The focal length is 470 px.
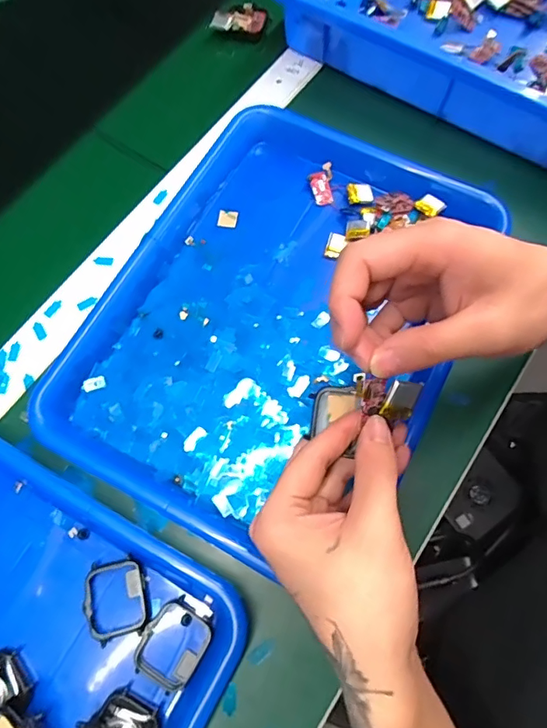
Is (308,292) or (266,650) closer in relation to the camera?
(266,650)

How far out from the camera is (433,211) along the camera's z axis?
37.4cm

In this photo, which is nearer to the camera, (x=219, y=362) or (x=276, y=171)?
(x=219, y=362)

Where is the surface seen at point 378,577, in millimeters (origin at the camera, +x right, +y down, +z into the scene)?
(47, 95, 208)

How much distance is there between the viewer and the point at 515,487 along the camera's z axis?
40.8 centimetres

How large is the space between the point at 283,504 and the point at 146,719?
0.173 m

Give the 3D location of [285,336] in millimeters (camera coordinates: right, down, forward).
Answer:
(9, -21, 363)

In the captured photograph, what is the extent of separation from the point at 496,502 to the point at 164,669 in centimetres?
29.7

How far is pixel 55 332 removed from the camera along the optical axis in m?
0.372

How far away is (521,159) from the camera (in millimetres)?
411

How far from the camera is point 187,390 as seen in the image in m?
0.348

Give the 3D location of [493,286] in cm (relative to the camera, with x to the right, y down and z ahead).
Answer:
(10.2, -3.6, 21.6)

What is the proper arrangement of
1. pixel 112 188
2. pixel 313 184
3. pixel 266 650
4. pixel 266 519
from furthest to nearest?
pixel 112 188 > pixel 313 184 > pixel 266 650 > pixel 266 519

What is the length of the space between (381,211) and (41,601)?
0.376 meters

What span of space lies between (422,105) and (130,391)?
1.195 feet

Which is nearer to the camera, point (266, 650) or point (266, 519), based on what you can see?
point (266, 519)

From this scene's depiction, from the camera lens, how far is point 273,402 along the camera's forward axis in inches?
13.49

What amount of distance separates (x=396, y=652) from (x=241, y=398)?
18.9cm

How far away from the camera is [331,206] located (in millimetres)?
399

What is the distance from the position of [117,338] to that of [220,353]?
0.081 meters

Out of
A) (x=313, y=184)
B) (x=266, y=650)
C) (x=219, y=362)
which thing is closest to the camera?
(x=266, y=650)

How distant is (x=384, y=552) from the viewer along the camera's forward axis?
21.2 centimetres

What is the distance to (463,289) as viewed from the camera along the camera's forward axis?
221 millimetres
